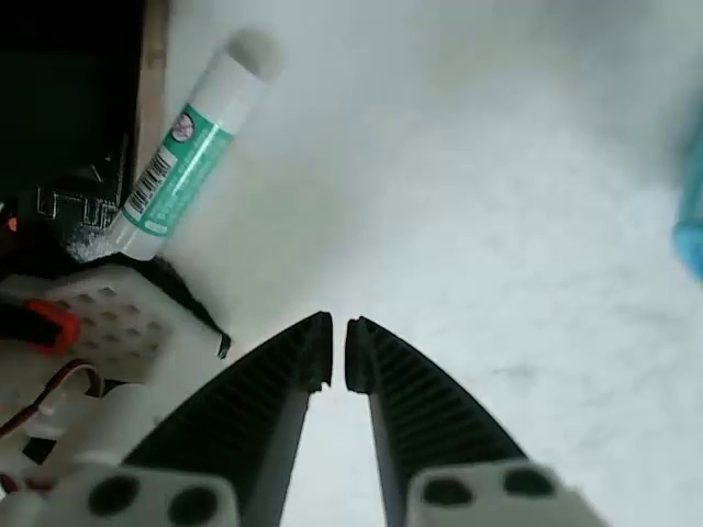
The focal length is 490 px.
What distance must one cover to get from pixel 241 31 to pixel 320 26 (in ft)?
0.090

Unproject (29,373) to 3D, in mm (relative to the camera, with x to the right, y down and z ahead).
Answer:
(-122, 40, 182)

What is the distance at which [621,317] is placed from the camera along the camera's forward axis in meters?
0.230

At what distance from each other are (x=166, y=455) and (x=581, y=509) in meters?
0.068

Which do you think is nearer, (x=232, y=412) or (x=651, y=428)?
(x=232, y=412)

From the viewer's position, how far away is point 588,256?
0.711ft

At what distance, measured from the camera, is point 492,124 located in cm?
19.1

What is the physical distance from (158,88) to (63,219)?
64 millimetres

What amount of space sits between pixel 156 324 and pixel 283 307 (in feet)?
0.169

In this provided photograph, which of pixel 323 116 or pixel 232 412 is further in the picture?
pixel 323 116

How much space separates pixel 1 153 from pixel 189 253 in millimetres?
73

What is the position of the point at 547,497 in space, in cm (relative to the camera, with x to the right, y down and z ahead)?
(2.8, 3.5, 7.5)

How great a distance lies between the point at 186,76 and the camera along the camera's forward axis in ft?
0.580

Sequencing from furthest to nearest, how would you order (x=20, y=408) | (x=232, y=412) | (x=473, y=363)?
1. (x=473, y=363)
2. (x=20, y=408)
3. (x=232, y=412)

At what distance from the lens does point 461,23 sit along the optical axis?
0.176 meters

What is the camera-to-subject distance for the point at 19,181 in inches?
7.19

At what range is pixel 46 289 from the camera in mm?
192

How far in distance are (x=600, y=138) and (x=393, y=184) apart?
0.083 metres

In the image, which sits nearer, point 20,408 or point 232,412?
point 232,412

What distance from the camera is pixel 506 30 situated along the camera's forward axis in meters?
0.178

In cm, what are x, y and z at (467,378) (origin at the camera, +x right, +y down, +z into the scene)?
(5.1, 5.5, 23.8)

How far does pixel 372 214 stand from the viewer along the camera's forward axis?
0.203m

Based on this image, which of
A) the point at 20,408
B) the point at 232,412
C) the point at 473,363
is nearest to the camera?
the point at 232,412
